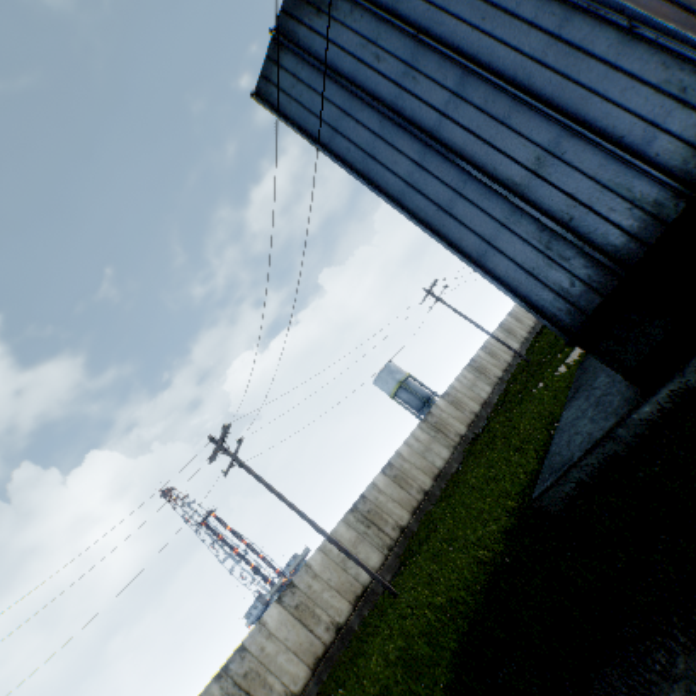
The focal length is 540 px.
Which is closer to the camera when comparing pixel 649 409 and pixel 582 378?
pixel 649 409

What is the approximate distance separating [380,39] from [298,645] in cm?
2073

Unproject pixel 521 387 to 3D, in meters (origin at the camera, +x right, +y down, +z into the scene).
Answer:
(10.38, 2.49, 33.92)

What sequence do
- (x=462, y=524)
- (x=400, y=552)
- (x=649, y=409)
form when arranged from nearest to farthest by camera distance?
(x=649, y=409) → (x=462, y=524) → (x=400, y=552)

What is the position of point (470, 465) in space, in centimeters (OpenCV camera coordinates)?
(637, 629, 2902)

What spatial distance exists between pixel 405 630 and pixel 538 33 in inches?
553

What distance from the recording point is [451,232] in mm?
11422

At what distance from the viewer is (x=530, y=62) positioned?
32.9 ft

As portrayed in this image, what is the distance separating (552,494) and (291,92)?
10686 mm

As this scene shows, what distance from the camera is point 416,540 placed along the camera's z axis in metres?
25.3

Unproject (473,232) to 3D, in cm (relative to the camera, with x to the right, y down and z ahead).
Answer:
(243, -223, 1114)

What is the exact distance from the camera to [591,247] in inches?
389

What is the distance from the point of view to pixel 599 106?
374 inches

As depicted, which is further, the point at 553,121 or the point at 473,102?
the point at 473,102

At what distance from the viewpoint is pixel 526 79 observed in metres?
10.1

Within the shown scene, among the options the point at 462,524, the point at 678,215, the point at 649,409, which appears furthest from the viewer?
the point at 462,524

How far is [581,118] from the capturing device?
9.70m

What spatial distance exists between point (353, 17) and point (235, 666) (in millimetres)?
20674

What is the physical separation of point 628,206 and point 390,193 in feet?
15.2

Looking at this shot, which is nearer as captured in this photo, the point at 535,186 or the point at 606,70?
the point at 606,70

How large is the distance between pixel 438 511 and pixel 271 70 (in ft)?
64.4

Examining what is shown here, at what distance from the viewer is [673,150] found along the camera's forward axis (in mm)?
9013

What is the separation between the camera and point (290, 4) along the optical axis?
12879 millimetres
